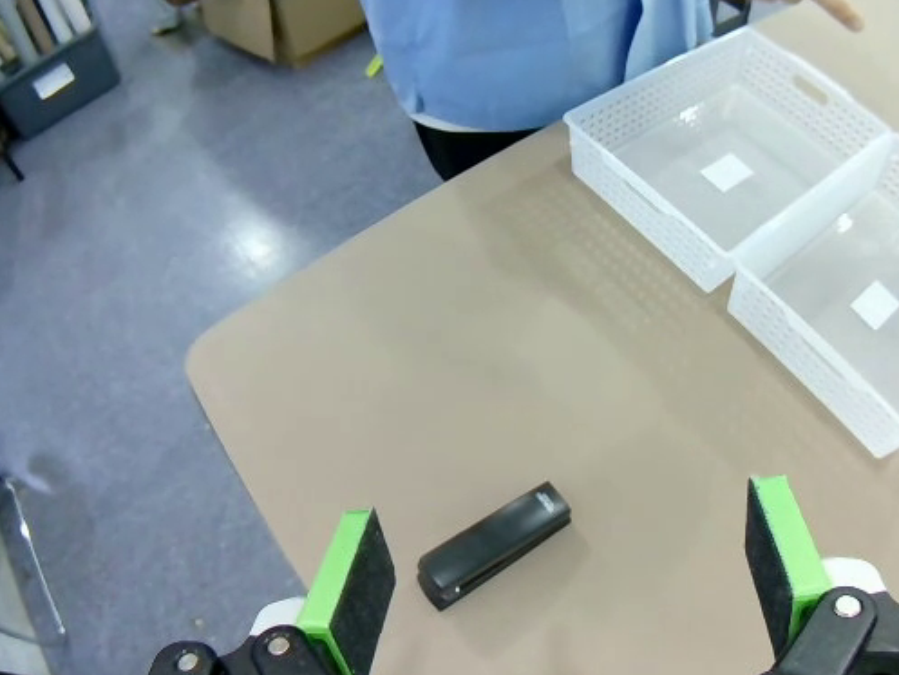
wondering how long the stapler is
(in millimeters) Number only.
118

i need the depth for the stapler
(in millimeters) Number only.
433

